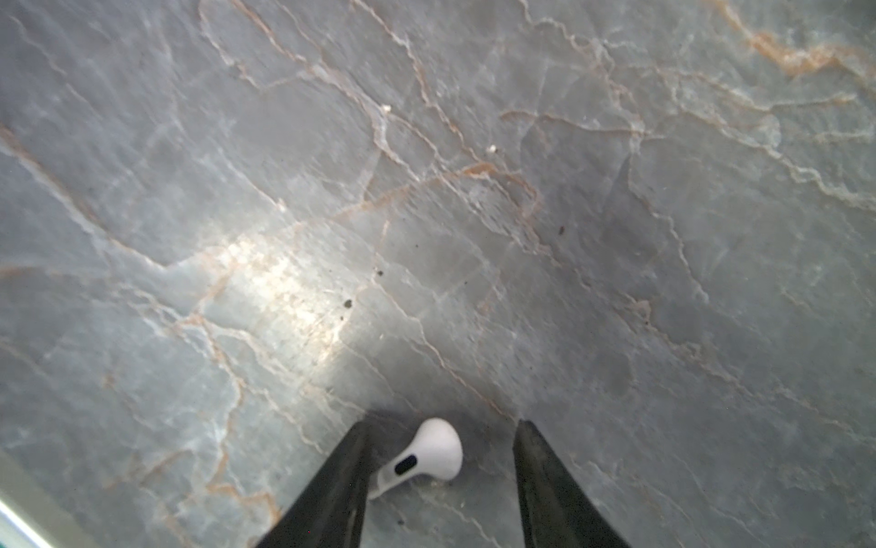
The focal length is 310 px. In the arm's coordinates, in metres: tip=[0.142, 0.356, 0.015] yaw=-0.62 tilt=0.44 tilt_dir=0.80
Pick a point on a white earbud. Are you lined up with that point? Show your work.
White earbud: pixel (433, 453)
Spot straight below the gripper: (439, 439)
Error right in the picture ~ -0.002 m
Error up in the picture ~ 0.001 m
Picture right, in the arm's axes = (cos(yaw), sin(yaw)) = (cos(-0.62), sin(-0.62)) = (0.814, -0.581)
Picture up, in the arm's axes = (-sin(yaw), cos(yaw)) = (0.581, 0.814)
Move = error right * picture right + error up * picture up = -0.002 * (0.814, -0.581) + 0.001 * (0.581, 0.814) = (-0.001, 0.002) m
Goal = tip + move = (0.142, 0.356) + (-0.001, 0.002) = (0.141, 0.358) m
Length of the move = sqrt((-0.001)**2 + 0.002**2) = 0.002 m
Lined up (within 0.02 m)? 0.002 < 0.02, so yes
